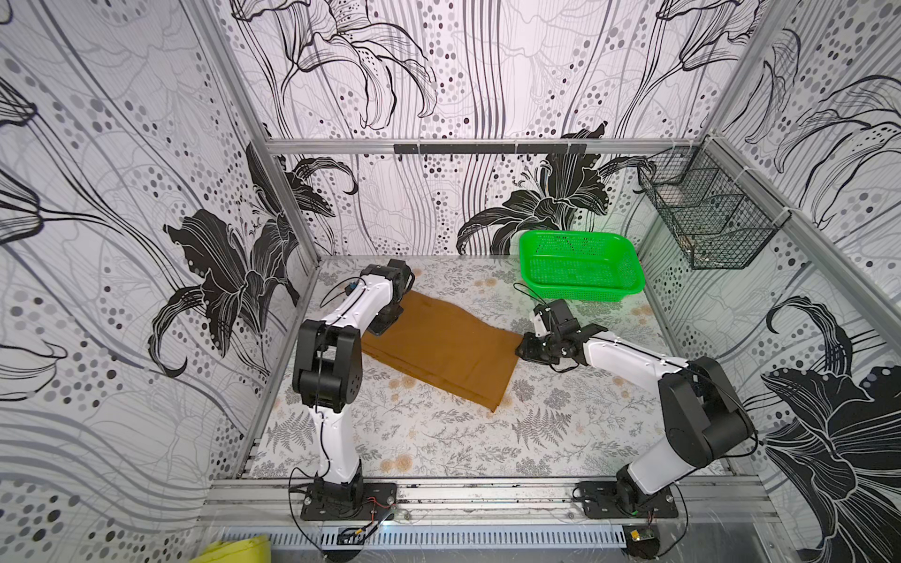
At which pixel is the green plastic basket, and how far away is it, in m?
(558, 265), 1.211 m
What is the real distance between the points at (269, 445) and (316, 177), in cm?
74.5
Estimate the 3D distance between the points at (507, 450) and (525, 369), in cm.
22.3
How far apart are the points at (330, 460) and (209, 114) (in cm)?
76.8
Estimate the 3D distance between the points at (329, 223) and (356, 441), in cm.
69.8
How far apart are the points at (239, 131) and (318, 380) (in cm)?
70.6
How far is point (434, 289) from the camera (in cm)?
115.0
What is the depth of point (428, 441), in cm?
84.2
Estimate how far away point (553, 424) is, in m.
0.86
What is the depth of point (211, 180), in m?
0.76
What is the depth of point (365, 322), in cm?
62.6
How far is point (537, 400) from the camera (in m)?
0.90
